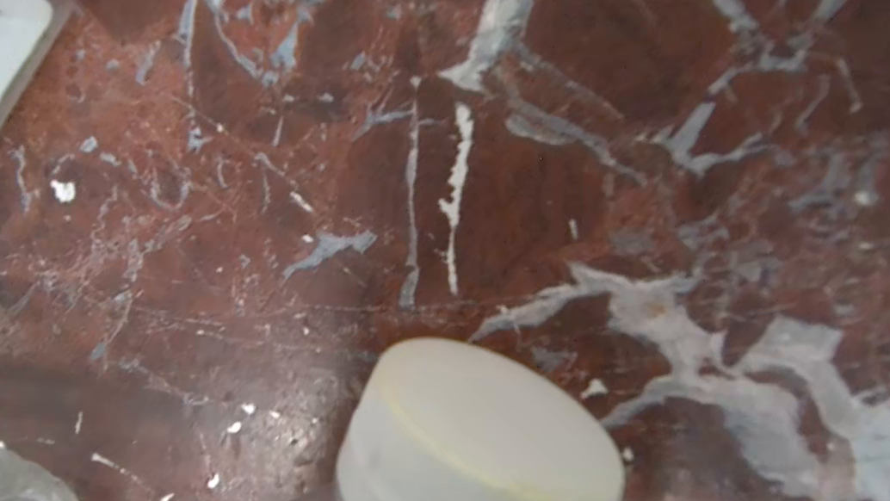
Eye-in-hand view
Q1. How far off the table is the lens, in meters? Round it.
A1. 0.12

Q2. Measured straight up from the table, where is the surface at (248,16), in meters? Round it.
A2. 0.00

